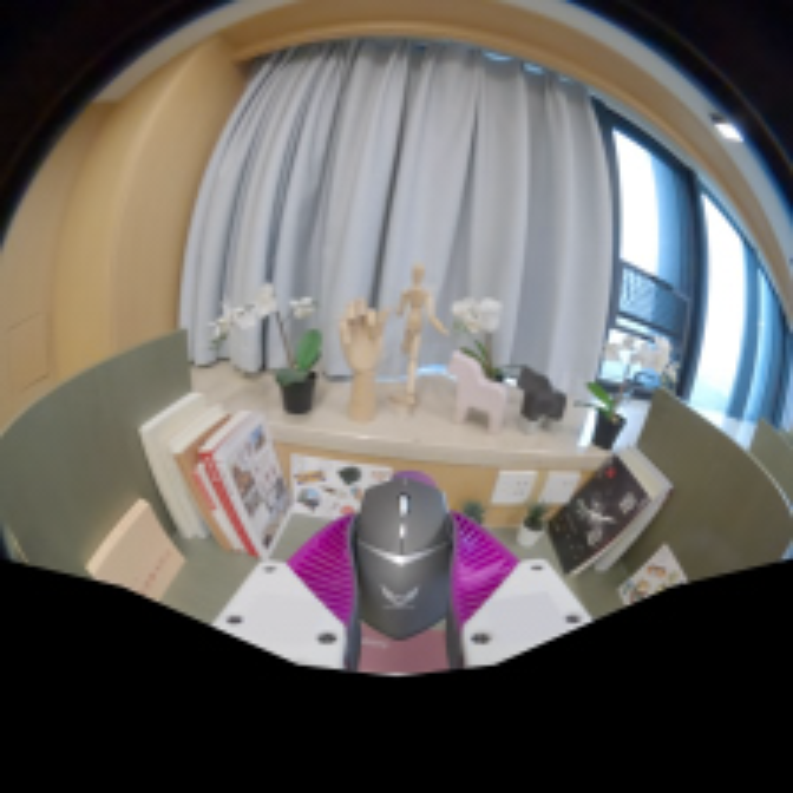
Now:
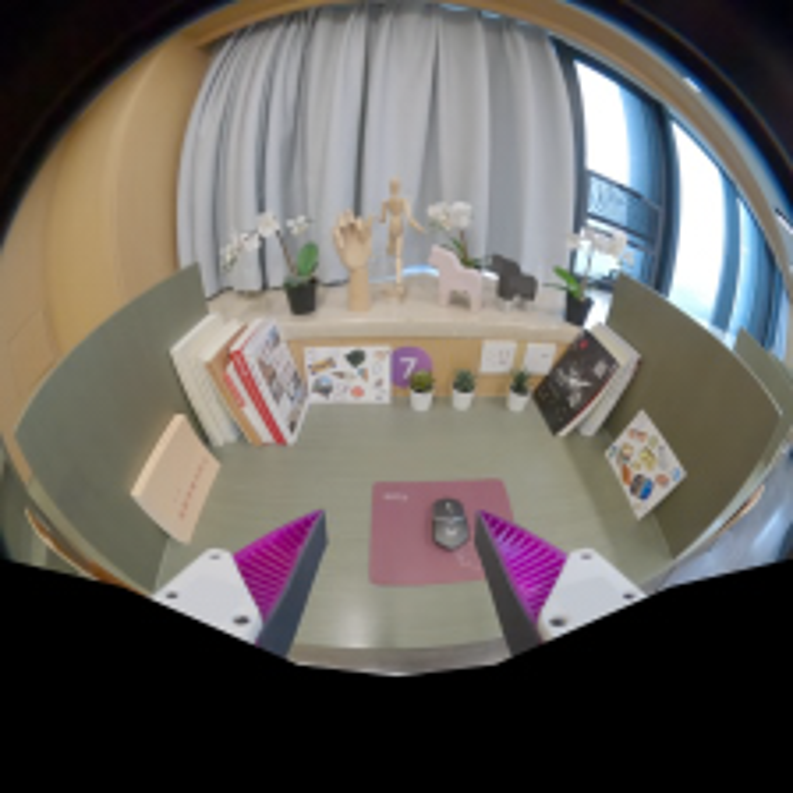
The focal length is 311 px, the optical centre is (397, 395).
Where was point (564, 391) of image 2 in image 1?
[584, 525]
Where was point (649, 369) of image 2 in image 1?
[679, 500]
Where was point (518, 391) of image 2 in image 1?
[532, 526]
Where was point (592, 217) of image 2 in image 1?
[622, 316]
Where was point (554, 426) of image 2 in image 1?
[566, 563]
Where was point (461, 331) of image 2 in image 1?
[476, 457]
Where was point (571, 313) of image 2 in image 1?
[600, 435]
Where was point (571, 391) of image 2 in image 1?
[592, 526]
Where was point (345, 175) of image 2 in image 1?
[365, 253]
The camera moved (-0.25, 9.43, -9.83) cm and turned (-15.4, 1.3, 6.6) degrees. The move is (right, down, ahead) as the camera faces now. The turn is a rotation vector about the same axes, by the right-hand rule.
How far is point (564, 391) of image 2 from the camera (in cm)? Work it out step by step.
Same point in image 1: (584, 525)
Lens distortion: too large to triangulate
Depth by eye ≈ 70.6 cm
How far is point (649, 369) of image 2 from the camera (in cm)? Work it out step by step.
Same point in image 1: (679, 500)
Lens distortion: too large to triangulate
Depth by eye ≈ 52.4 cm
